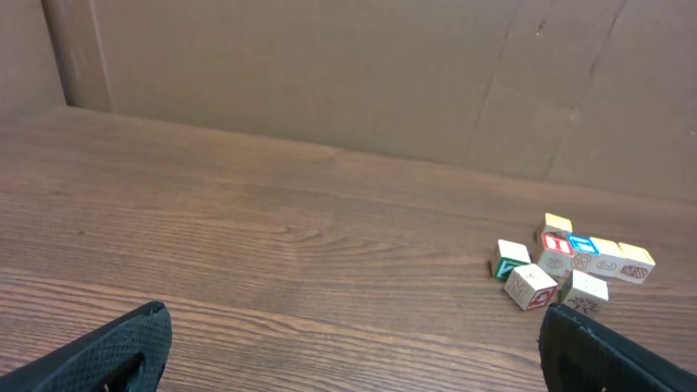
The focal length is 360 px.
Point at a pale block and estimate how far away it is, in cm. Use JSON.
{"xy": [639, 262], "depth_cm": 38.7}
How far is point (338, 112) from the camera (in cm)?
59.7
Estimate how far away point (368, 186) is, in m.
0.516
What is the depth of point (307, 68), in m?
0.566
